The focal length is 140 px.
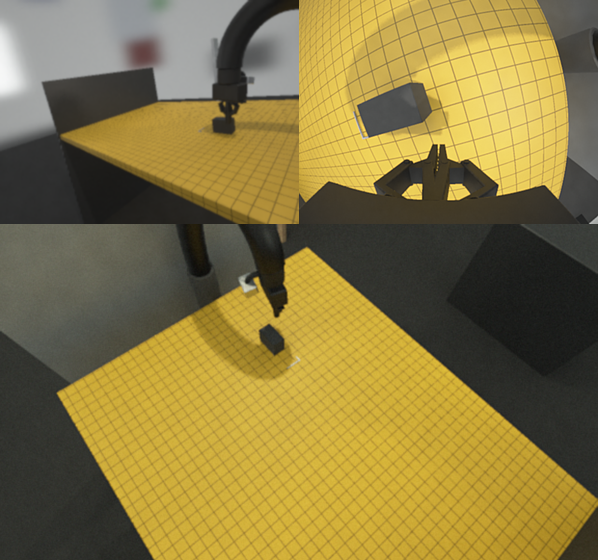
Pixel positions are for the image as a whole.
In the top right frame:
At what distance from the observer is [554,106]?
6.48 inches

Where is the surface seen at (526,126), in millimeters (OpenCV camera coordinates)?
(112, 20, 173)

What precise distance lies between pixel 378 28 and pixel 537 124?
0.28 m

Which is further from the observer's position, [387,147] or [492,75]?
[387,147]

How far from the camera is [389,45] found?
162mm

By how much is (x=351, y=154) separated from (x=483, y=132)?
0.24 m

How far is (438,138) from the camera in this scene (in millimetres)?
184

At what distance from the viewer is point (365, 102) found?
0.406 ft

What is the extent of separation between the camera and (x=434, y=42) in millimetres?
159

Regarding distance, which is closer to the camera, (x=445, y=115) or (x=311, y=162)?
(x=445, y=115)

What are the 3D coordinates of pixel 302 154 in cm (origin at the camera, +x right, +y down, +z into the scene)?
(-44.6, 13.2, 22.7)

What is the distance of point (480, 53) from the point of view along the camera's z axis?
0.519ft

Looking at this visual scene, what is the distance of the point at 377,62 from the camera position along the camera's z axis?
16.7cm

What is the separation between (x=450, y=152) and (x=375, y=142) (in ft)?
0.40

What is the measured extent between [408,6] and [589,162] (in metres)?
0.59

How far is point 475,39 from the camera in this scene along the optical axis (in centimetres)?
15.5

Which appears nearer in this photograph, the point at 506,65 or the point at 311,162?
the point at 506,65
